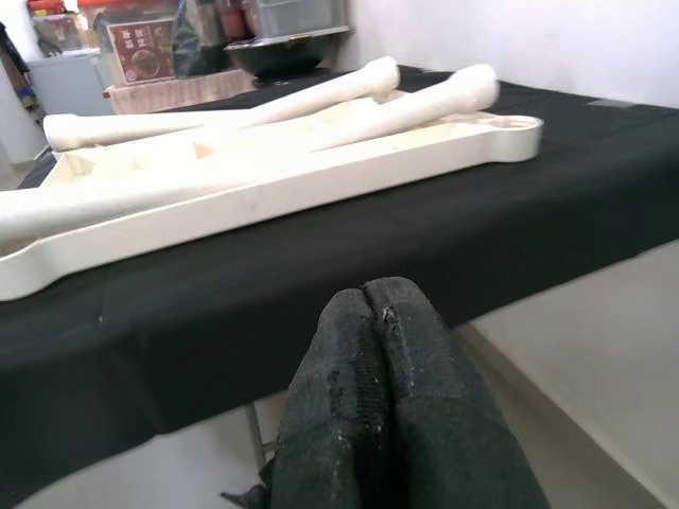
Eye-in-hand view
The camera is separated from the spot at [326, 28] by one hundred twenty-four centimetres.
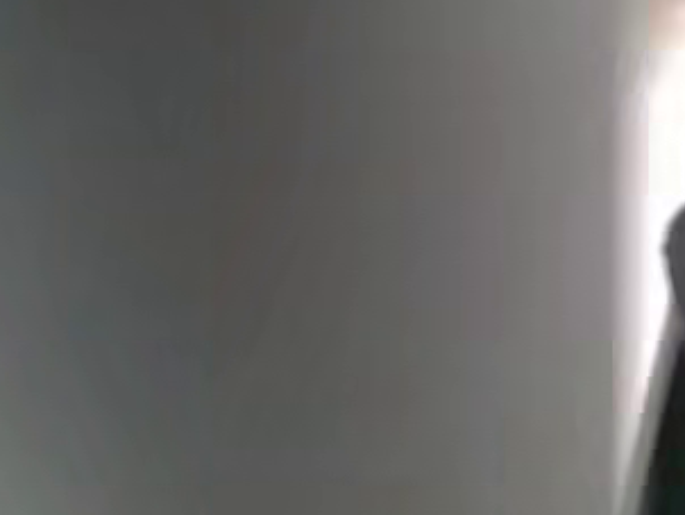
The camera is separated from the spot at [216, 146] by eight centimetres.
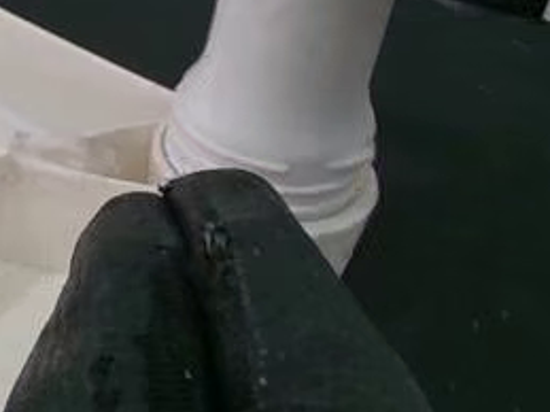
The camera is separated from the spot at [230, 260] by seven centimetres.
